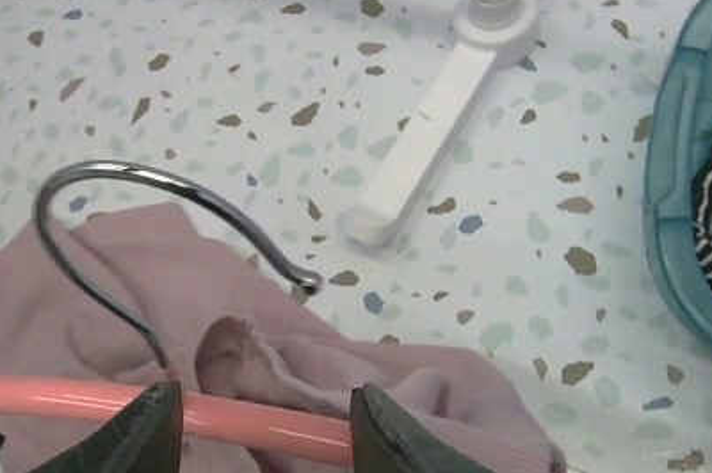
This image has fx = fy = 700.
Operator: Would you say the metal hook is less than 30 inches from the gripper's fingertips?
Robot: Yes
